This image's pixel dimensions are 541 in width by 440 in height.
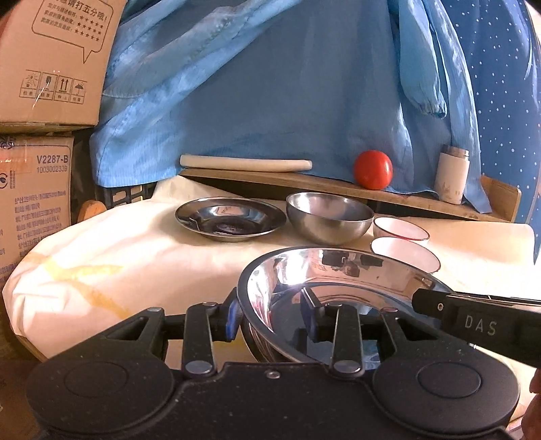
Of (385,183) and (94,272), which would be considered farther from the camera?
(385,183)

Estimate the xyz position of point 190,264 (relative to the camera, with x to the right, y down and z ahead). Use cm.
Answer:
(-8.5, 3.3, 24.9)

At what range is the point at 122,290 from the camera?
190 millimetres

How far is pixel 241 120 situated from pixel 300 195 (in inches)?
7.23

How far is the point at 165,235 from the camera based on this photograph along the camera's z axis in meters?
0.298

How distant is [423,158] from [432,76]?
0.647 feet

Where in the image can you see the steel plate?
[338,288]

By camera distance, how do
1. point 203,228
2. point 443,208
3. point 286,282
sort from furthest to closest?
1. point 443,208
2. point 203,228
3. point 286,282

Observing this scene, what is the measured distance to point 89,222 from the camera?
24.4 cm

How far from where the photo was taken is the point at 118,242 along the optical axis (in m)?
0.251

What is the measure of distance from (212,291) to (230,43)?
1.127 ft

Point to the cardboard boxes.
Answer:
[44, 61]

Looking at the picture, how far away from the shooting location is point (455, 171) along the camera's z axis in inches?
14.61

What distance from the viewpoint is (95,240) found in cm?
22.8

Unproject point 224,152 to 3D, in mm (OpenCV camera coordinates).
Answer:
(-90, -147, 443)

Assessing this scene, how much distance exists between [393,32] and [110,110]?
0.465 meters

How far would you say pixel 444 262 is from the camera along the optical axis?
316 mm

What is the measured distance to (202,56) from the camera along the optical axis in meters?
0.263

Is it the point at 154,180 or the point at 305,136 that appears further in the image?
the point at 305,136
